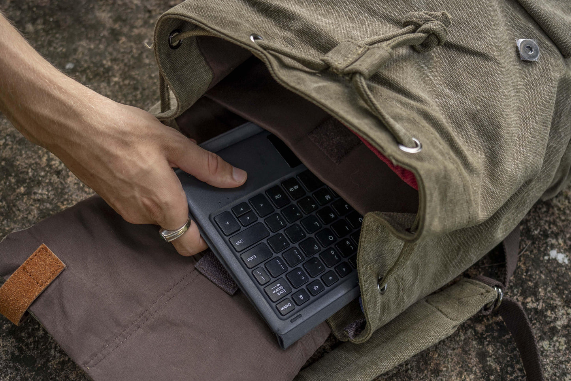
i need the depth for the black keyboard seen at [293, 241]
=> Around 42.3 centimeters
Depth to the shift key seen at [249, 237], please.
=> Around 41.3 centimeters
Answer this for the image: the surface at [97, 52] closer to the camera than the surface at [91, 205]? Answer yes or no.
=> No
